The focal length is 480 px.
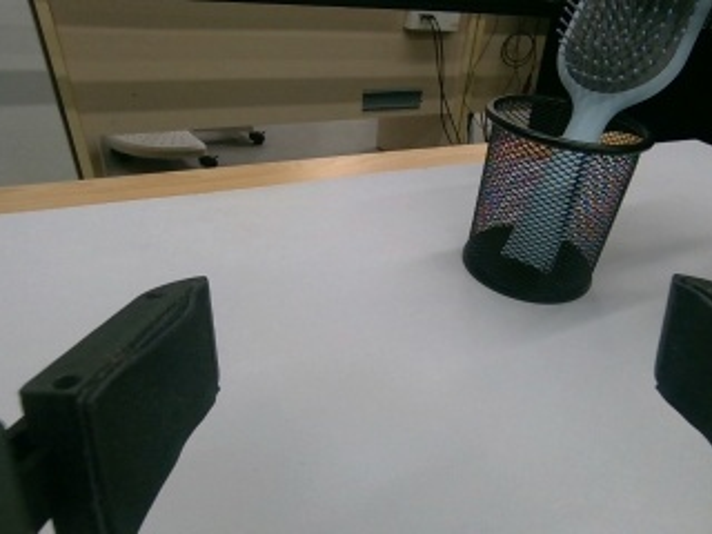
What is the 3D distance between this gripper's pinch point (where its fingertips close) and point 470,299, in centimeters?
17.3

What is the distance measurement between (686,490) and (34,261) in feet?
1.12

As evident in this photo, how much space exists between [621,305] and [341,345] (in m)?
0.17

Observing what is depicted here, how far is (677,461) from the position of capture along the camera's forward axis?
191 mm

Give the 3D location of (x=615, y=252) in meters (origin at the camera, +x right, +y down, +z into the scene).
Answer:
(0.184, -0.010, 0.332)

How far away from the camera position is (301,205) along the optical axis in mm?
364

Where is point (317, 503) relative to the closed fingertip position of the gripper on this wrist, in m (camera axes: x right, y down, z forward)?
(-0.030, 0.076, 0.059)

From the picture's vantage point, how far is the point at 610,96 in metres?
0.26

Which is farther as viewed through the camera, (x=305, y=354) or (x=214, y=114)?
(x=214, y=114)

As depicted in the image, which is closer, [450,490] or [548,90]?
[450,490]

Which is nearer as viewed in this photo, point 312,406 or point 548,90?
point 312,406

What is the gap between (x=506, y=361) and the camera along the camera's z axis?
0.24 m

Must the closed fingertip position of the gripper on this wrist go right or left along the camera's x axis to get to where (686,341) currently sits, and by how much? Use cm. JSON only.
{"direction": "right", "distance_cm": 4.1}

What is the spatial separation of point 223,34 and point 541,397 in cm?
130.0

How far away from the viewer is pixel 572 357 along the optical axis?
0.788ft

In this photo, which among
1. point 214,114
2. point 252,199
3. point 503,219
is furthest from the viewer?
point 214,114

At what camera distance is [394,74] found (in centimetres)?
149.1

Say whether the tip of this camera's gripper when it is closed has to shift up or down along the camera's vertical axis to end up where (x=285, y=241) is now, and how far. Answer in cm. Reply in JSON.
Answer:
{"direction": "up", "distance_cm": 2.4}

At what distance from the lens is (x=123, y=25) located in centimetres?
116.1

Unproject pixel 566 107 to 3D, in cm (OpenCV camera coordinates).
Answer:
(12.8, -9.7, 28.7)

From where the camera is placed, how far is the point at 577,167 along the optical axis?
0.23m

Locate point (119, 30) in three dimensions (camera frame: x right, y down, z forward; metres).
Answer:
(-0.557, -0.558, 1.163)

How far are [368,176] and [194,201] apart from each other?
0.469 feet

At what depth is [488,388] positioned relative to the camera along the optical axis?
8.67 inches

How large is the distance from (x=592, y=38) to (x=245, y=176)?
30.0cm

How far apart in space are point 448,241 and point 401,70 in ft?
4.28

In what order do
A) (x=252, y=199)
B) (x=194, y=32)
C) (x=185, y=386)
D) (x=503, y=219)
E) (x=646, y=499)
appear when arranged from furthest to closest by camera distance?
(x=194, y=32) > (x=252, y=199) > (x=503, y=219) > (x=646, y=499) > (x=185, y=386)
